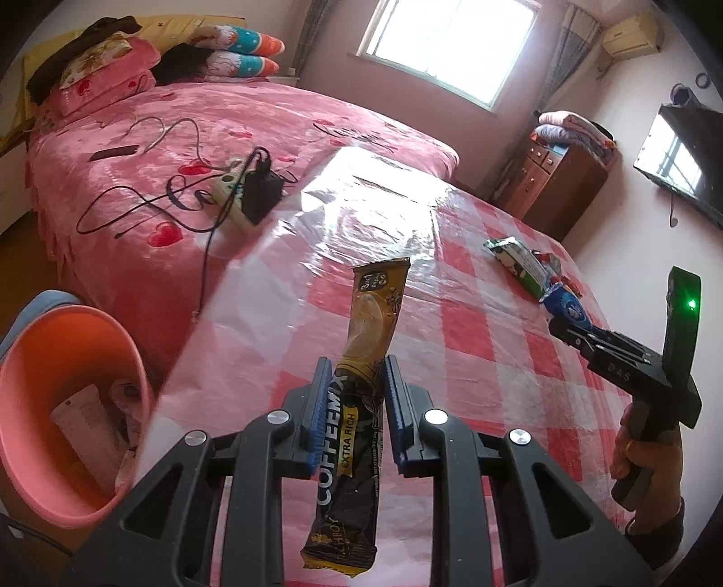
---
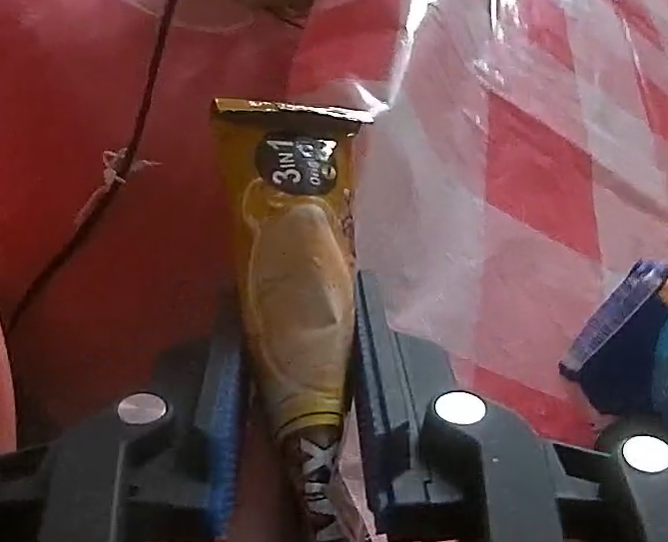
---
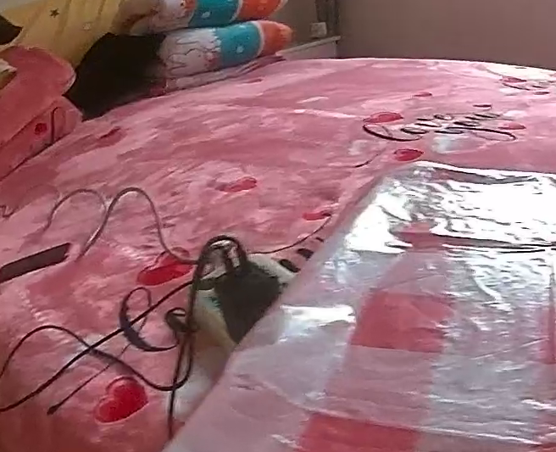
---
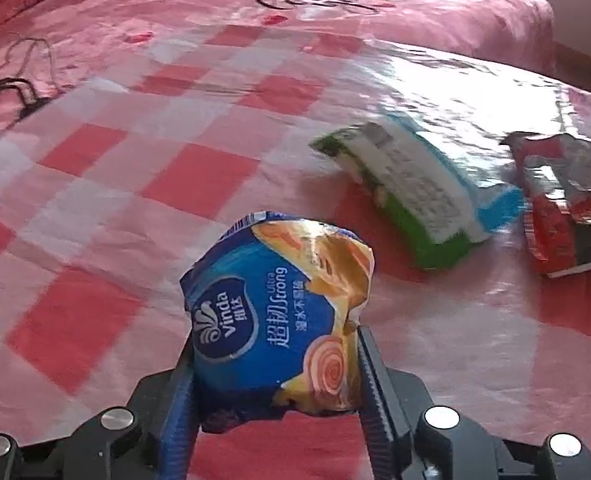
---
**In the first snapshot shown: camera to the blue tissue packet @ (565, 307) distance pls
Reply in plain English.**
Measured from the camera, the blue tissue packet @ (565, 307) is 0.200 m away.

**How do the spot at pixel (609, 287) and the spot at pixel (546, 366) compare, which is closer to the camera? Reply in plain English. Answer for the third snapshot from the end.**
From the camera's viewpoint, the closer of the spot at pixel (609, 287) and the spot at pixel (546, 366) is the spot at pixel (546, 366).

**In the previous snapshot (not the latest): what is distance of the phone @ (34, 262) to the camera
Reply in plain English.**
The photo places the phone @ (34, 262) at a depth of 0.792 m.

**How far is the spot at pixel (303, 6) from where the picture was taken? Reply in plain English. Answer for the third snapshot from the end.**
From where the picture was taken, the spot at pixel (303, 6) is about 0.335 m away.

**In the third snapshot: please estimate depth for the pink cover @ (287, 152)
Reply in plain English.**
The pink cover @ (287, 152) lies at roughly 0.973 m from the camera.

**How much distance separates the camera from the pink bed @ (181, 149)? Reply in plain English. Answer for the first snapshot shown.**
The pink bed @ (181, 149) appears at a camera distance of 0.501 m.

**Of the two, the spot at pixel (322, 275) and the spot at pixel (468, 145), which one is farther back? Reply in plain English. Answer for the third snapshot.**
Seen from the camera, of the spot at pixel (322, 275) and the spot at pixel (468, 145) the further one is the spot at pixel (468, 145).

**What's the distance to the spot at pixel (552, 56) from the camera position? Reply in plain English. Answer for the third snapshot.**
The spot at pixel (552, 56) lies at roughly 2.286 m from the camera.

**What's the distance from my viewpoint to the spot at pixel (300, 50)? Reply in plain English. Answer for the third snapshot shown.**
The spot at pixel (300, 50) is at a depth of 2.568 m.

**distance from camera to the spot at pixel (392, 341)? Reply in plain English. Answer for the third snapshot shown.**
Seen from the camera, the spot at pixel (392, 341) lies at a depth of 0.291 m.

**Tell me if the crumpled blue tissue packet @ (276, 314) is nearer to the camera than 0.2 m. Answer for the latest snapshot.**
yes

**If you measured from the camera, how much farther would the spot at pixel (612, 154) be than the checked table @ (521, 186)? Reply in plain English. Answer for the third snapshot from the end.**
Relative to the camera, the spot at pixel (612, 154) is deeper than the checked table @ (521, 186) by 0.048 m.

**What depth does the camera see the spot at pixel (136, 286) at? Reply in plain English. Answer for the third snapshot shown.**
The spot at pixel (136, 286) is at a depth of 0.635 m.

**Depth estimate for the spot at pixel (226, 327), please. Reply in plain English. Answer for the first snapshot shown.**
From where the picture was taken, the spot at pixel (226, 327) is about 0.134 m away.

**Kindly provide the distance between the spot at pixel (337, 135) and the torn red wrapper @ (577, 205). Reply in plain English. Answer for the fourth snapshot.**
The straight-line distance between the spot at pixel (337, 135) and the torn red wrapper @ (577, 205) is 0.140 m.

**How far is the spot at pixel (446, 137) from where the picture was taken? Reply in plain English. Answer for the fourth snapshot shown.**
The range from the camera to the spot at pixel (446, 137) is 0.263 m.

